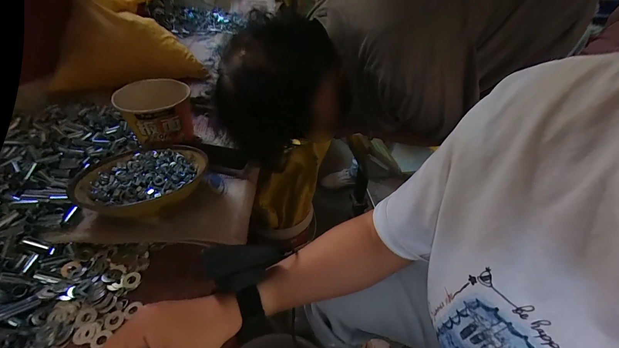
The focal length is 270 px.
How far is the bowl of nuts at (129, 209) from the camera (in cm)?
45.8
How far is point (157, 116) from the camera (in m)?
0.547
